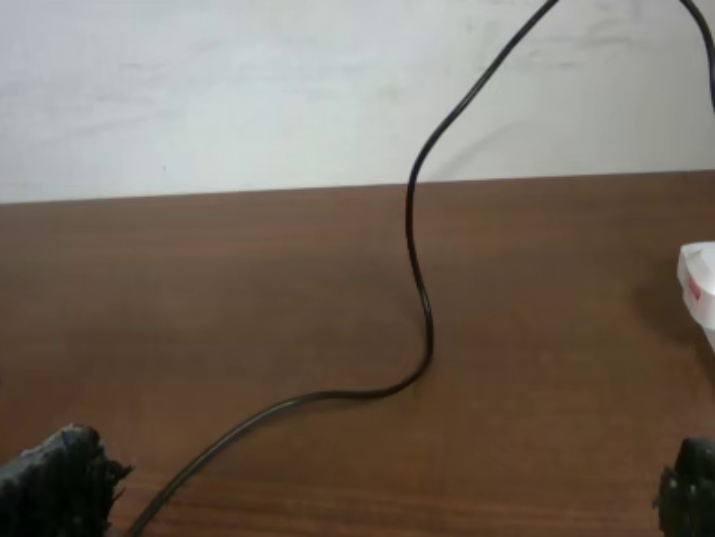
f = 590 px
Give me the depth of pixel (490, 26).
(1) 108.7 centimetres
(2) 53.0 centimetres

2

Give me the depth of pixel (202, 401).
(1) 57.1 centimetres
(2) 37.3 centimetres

2

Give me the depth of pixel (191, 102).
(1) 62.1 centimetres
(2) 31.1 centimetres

1

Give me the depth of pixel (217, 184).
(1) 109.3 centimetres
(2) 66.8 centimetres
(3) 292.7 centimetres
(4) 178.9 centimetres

2

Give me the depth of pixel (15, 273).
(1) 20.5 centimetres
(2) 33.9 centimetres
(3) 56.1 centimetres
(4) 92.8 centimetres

3

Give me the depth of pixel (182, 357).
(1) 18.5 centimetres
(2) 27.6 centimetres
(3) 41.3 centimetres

3

